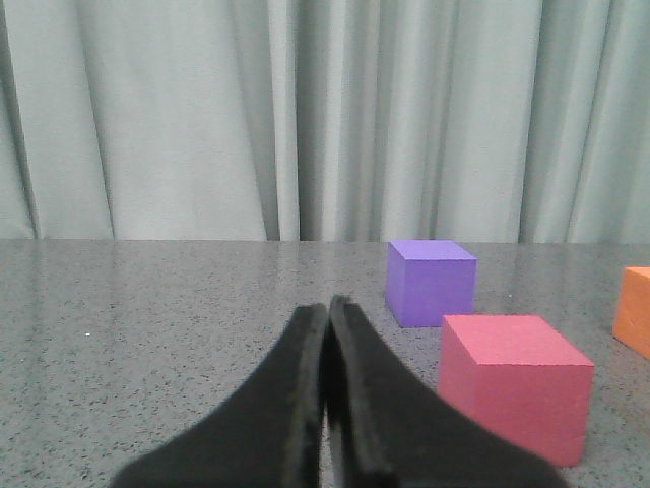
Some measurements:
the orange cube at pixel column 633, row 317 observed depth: 39.0 centimeters
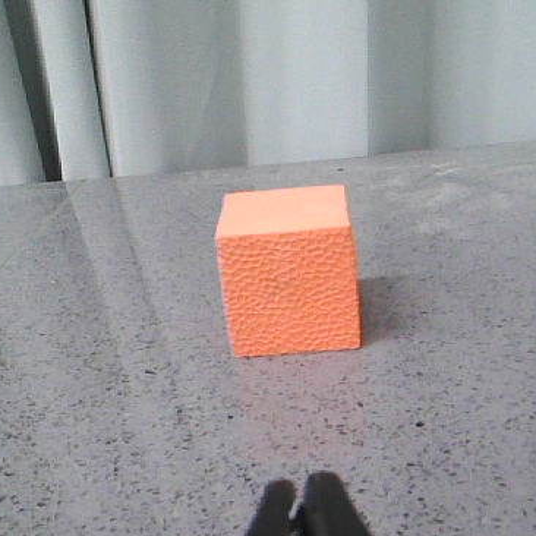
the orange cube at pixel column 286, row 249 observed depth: 30.7 centimeters
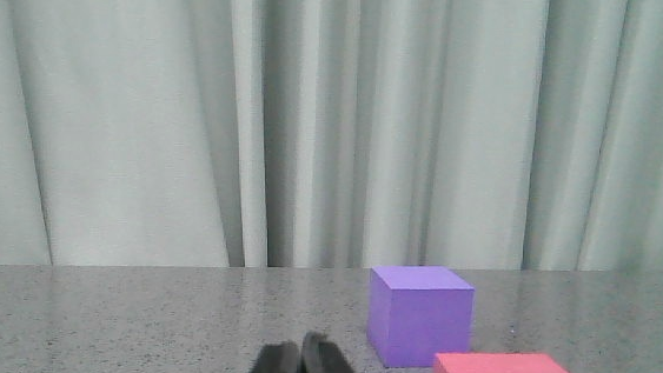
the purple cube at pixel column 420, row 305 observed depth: 40.8 centimeters
